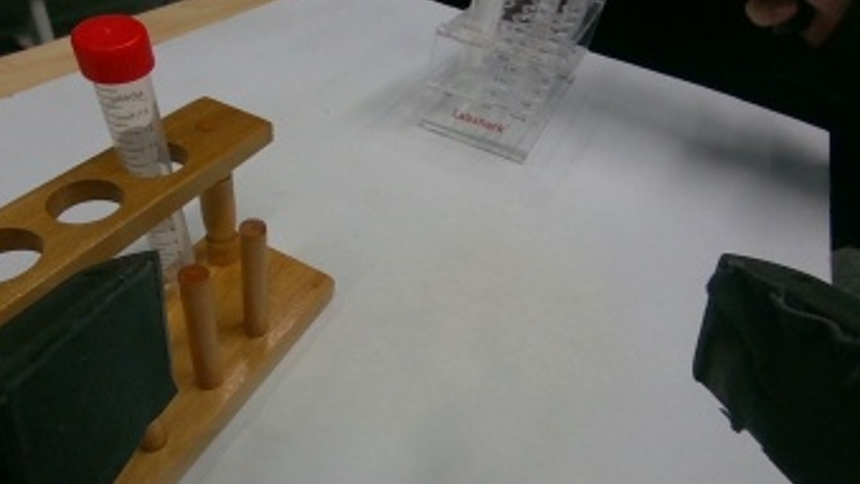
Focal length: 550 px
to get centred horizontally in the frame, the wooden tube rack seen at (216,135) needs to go right.
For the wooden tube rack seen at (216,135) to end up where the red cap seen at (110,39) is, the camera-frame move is 1.4cm left, 1.6cm up and 5.3cm back.
